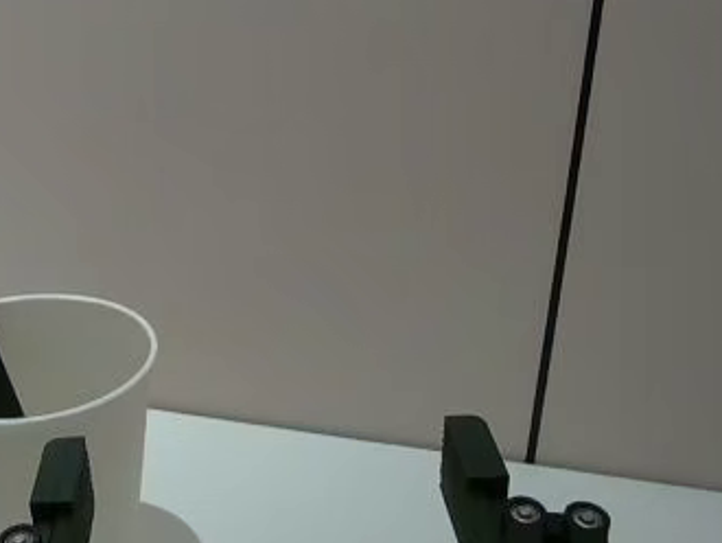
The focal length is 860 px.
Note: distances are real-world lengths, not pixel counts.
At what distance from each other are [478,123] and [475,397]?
0.14 m

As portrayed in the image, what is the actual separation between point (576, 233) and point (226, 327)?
174mm

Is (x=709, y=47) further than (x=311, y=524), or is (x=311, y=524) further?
(x=311, y=524)

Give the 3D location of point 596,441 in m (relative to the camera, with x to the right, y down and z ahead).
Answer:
(0.112, 0.081, 0.443)

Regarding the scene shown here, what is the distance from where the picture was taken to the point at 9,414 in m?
0.30

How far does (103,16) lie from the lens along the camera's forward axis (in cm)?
37.3

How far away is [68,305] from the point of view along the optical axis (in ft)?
1.06

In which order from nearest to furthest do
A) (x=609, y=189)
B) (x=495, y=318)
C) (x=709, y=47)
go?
(x=709, y=47)
(x=609, y=189)
(x=495, y=318)

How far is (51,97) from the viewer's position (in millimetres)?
393

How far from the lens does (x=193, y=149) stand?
1.305 feet

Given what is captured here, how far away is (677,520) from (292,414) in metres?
0.18

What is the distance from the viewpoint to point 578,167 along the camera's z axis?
383 mm

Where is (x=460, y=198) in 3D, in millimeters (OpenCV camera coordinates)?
(44, -33, 395)

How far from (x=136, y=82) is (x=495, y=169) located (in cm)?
16.7

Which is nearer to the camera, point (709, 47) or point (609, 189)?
point (709, 47)

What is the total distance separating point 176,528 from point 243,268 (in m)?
0.12

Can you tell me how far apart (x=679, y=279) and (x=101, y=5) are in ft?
0.93

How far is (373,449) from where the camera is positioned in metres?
0.45

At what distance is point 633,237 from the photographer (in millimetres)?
394

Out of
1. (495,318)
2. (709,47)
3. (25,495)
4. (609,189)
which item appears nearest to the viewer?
(25,495)

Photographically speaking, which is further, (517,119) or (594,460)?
(594,460)

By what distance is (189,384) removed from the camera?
1.497 ft

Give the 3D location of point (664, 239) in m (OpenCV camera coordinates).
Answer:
(0.130, -0.015, 0.393)
